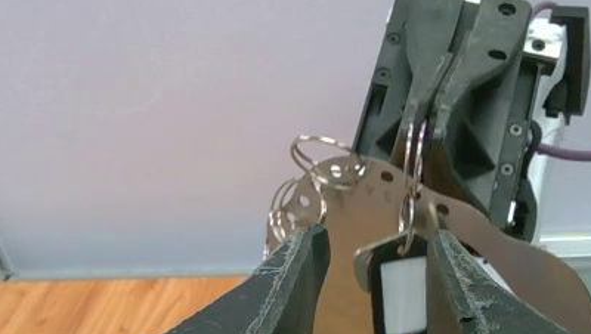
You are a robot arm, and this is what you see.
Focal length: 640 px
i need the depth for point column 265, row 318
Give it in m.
0.094
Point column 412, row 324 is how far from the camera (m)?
0.186
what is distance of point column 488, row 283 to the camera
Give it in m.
0.109
